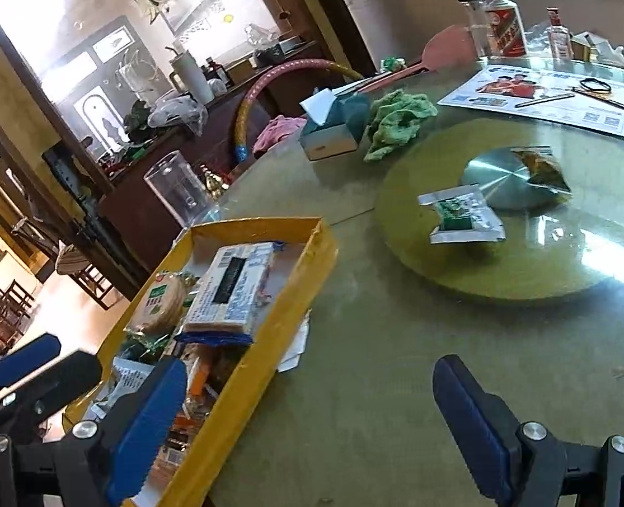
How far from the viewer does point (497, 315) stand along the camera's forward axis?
250 mm

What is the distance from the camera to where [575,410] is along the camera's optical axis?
16.7 cm

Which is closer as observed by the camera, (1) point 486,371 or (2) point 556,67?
(1) point 486,371

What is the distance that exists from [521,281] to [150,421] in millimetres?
272

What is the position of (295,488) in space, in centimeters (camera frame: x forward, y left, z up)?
(22.1, 1.2, -18.1)

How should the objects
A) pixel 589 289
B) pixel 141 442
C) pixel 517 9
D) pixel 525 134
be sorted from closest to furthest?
pixel 141 442 < pixel 589 289 < pixel 525 134 < pixel 517 9

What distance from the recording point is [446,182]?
368mm

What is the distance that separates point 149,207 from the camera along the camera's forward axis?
4.101 ft

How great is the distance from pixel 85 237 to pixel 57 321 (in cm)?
228.0

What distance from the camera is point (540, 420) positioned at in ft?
0.581

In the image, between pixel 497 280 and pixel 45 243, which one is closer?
pixel 497 280

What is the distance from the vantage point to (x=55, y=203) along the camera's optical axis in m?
1.092

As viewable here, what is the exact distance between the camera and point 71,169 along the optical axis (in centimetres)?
109.9

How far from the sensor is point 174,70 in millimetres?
1224

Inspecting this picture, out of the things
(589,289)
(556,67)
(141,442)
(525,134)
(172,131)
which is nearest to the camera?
(141,442)

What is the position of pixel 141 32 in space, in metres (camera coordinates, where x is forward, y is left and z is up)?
(1.207, 0.777, 1.030)

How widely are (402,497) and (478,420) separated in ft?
0.549

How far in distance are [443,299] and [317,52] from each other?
1.632 m

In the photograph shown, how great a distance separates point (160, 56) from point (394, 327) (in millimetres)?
1593

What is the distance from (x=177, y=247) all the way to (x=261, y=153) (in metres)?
0.402

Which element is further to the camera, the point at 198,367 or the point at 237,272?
the point at 237,272

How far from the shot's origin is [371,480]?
0.669ft

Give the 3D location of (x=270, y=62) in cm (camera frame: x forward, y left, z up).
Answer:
(140.3, 19.0, 87.7)
